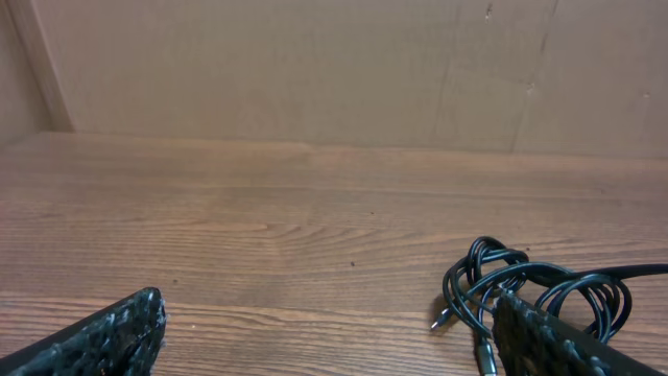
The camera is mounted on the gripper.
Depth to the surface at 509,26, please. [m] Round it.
0.53
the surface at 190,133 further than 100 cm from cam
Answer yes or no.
No.
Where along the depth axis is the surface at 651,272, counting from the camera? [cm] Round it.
25
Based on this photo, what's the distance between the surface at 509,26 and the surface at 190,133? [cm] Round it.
57
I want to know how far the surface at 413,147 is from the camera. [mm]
622
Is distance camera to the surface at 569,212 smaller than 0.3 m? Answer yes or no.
No.
